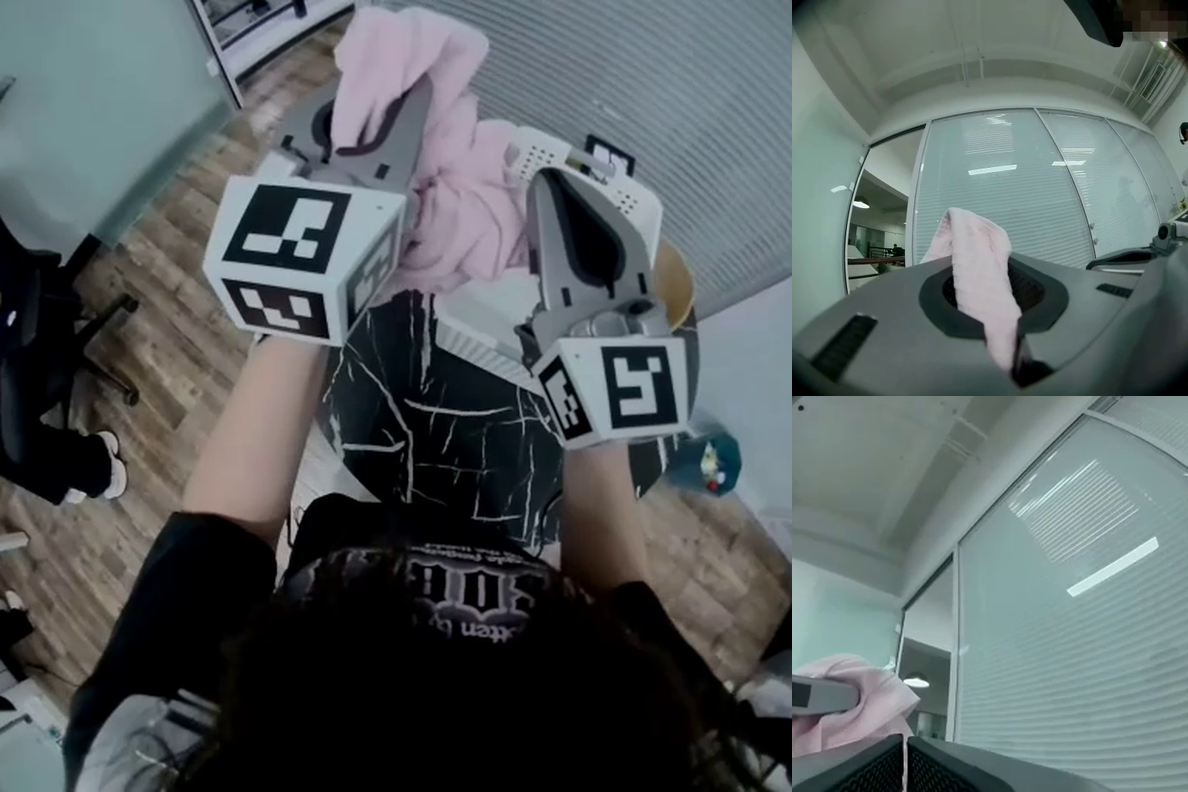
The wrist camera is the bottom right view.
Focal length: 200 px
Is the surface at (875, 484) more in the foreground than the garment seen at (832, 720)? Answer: nope
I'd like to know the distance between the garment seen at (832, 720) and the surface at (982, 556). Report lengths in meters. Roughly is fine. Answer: Best guess: 1.10m.
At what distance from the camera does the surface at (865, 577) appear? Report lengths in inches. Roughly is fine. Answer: That's 77in.
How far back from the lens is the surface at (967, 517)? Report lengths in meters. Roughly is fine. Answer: 1.51m or so.
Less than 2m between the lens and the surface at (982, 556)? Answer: yep
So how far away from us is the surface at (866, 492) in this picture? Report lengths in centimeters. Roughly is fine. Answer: I'd say 200cm.
